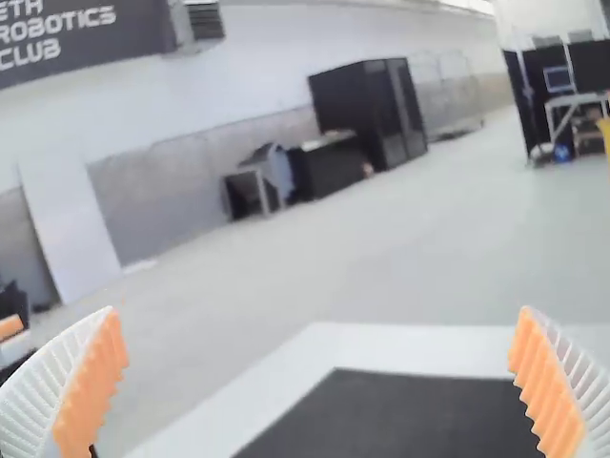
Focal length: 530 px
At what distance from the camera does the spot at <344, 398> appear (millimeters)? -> 1063 mm.
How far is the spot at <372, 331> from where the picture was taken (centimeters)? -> 137.0 cm.
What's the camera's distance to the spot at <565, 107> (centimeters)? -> 644.4 cm.
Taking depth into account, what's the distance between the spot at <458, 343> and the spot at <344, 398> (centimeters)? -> 31.7 cm.
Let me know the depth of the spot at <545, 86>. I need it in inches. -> 269.8 in.
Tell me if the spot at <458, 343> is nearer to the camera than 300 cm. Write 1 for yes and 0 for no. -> 1
